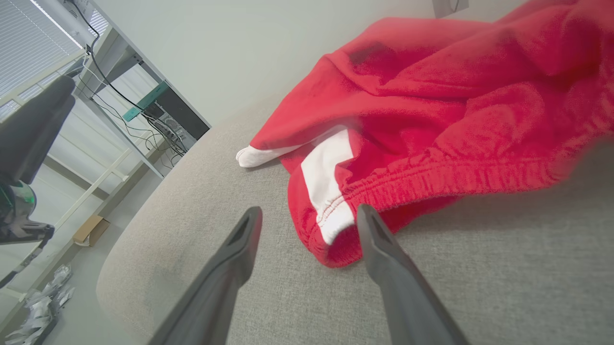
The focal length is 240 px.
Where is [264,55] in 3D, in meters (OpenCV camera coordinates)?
(-0.135, -0.380, 0.767)

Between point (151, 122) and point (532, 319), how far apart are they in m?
1.617

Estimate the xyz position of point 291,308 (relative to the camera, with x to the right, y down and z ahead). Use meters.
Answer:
(-0.009, 0.090, 0.155)

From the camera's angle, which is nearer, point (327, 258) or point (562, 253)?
point (562, 253)

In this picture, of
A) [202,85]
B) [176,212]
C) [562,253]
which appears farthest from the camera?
[202,85]

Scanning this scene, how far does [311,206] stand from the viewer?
0.475 ft

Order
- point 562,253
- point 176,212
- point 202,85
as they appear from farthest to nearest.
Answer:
1. point 202,85
2. point 176,212
3. point 562,253

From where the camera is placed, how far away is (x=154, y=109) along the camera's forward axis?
4.158 feet

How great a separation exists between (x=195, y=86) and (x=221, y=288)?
3.534 ft

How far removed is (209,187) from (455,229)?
1.003 ft

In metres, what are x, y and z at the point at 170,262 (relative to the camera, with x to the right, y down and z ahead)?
(-0.155, 0.105, 0.270)

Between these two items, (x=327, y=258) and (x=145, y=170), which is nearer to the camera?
(x=327, y=258)

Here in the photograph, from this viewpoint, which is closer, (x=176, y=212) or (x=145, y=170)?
(x=176, y=212)

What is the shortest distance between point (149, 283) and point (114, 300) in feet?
0.249

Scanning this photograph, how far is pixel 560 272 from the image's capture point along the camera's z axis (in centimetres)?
9.4

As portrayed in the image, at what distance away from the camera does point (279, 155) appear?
24.0cm

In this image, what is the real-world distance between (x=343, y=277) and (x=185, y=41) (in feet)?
3.191

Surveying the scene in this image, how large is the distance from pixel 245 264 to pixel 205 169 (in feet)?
1.150

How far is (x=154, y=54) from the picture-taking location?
916 mm

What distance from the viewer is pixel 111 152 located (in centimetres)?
200.4

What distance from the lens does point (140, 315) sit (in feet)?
0.790

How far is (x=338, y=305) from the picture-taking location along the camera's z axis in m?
0.139

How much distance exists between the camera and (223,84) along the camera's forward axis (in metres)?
0.916
